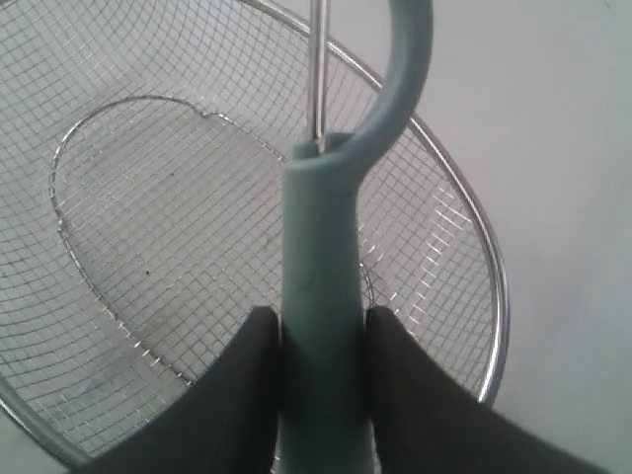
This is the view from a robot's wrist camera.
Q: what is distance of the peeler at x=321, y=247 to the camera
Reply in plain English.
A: The range from the camera to the peeler at x=321, y=247 is 10.3 centimetres.
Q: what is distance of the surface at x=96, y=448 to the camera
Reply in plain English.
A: The range from the camera to the surface at x=96, y=448 is 23.2 centimetres.
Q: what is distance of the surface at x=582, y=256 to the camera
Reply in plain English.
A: The range from the camera to the surface at x=582, y=256 is 29.6 centimetres.
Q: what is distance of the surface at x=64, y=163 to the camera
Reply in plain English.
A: The range from the camera to the surface at x=64, y=163 is 28.9 centimetres.
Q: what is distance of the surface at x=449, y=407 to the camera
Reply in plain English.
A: The range from the camera to the surface at x=449, y=407 is 7.4 centimetres.
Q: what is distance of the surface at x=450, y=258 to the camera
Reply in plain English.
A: The range from the camera to the surface at x=450, y=258 is 25.4 centimetres.
